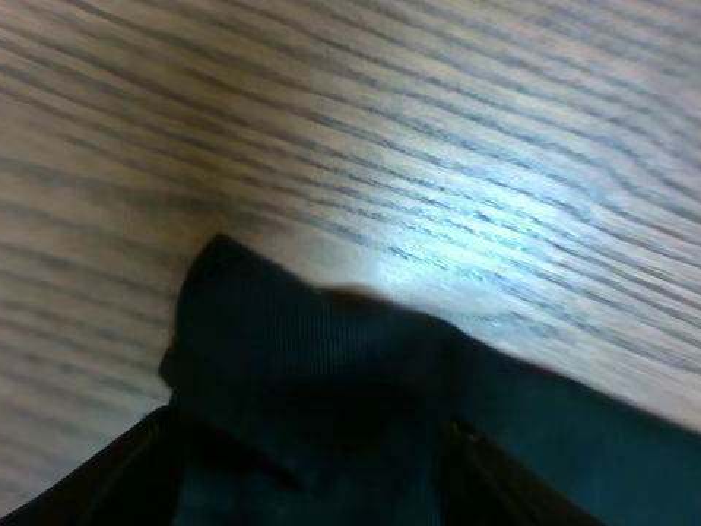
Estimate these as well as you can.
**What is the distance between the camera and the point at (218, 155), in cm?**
About 10cm

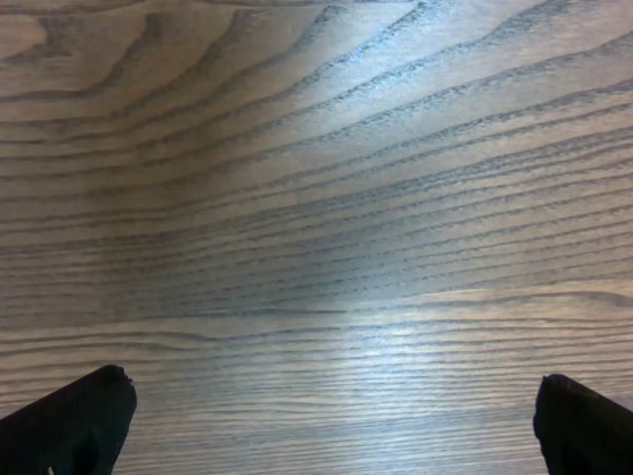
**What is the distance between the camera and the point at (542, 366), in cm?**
About 21cm

